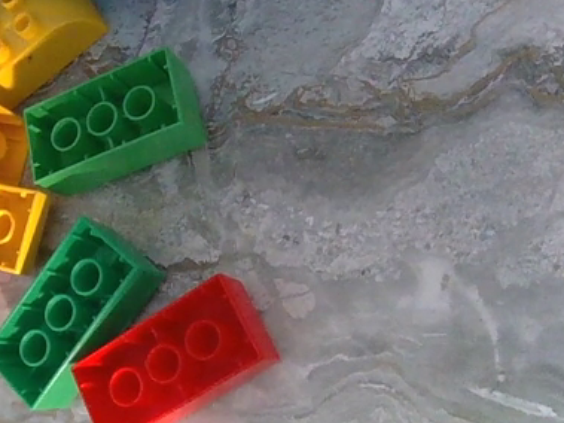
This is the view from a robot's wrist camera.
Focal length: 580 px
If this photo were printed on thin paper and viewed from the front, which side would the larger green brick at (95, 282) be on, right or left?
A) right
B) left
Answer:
B) left
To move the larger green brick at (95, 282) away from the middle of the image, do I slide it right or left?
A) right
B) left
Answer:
B) left
